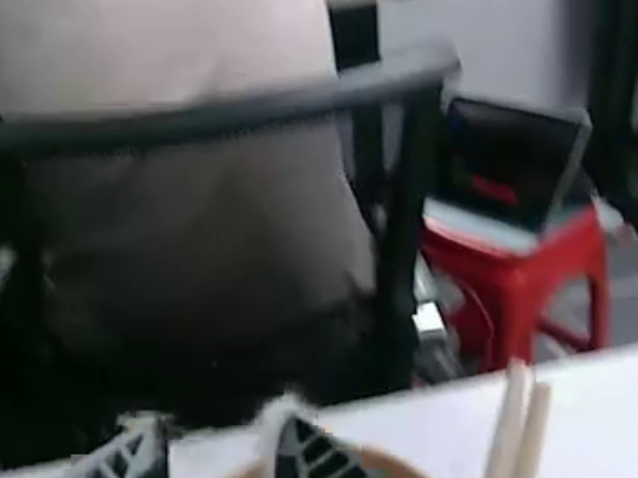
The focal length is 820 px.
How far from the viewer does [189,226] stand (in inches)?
28.44

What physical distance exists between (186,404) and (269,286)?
157mm

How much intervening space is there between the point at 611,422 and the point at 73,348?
20.32 inches

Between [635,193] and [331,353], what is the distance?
1700mm

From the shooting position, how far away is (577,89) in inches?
90.79

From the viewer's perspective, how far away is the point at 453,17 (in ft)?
7.072

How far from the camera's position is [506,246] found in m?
1.383

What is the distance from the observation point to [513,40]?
87.06 inches

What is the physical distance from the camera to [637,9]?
213.7 cm

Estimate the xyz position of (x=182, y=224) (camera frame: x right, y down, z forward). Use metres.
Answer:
(-0.120, -0.013, 0.720)

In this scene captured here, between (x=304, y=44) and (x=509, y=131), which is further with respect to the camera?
(x=509, y=131)

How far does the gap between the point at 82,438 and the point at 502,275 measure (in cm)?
78.3

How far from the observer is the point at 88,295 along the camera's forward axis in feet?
2.528

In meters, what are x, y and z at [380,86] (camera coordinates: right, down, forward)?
(0.044, -0.110, 0.610)

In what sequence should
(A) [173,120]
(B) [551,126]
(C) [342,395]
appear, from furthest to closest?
(B) [551,126] → (C) [342,395] → (A) [173,120]

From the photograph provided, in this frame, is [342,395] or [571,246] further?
[571,246]

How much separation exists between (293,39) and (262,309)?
25.4cm

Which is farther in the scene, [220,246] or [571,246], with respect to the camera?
[571,246]

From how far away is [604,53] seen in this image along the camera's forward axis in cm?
222.5

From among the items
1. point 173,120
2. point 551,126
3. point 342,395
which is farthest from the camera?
point 551,126

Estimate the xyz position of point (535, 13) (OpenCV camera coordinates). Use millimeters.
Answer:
(536, -564, 2189)

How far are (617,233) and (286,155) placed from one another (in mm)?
1612

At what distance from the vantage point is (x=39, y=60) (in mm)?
655
